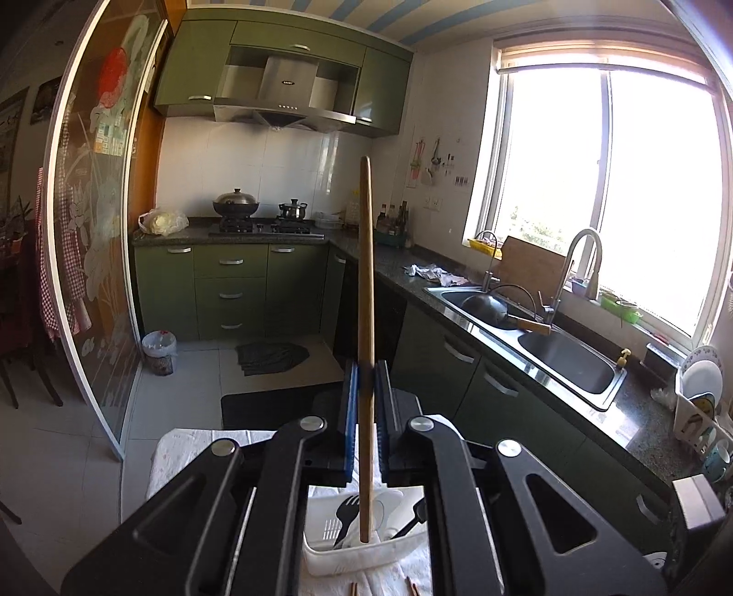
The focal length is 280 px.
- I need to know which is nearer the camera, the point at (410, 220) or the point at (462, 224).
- the point at (462, 224)
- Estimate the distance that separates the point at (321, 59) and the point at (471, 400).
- roughly 2.14 meters
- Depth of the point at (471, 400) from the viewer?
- roughly 0.80 meters
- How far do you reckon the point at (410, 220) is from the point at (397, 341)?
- roughly 1.07 meters
